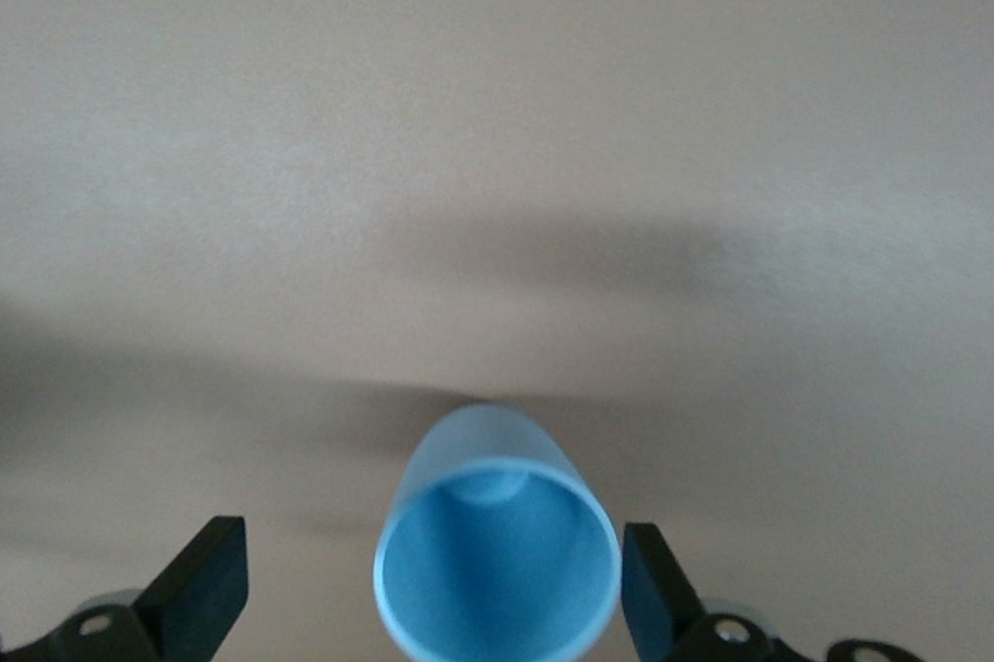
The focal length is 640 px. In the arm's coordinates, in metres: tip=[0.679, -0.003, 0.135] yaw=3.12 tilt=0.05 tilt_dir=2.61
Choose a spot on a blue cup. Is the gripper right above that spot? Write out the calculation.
Blue cup: pixel (497, 555)
Where the gripper would land: (439, 474)
Error right in the image ~ 0.023 m
Error up in the image ~ -0.053 m
Image right, in the arm's axes = (cos(yaw), sin(yaw)) = (cos(3.12), sin(3.12)) = (-1.000, 0.022)
Image up, in the arm's axes = (-sin(yaw), cos(yaw)) = (-0.022, -1.000)
Move = error right * image right + error up * image up = 0.023 * (-1.000, 0.022) + (-0.053) * (-0.022, -1.000) = (-0.022, 0.054) m
Target = tip + move = (0.679, -0.003) + (-0.022, 0.054) = (0.657, 0.051) m
Length of the move = sqrt((-0.022)**2 + 0.054**2) = 0.058 m
Lined up (within 0.02 m)? 0.058 >= 0.02, so no
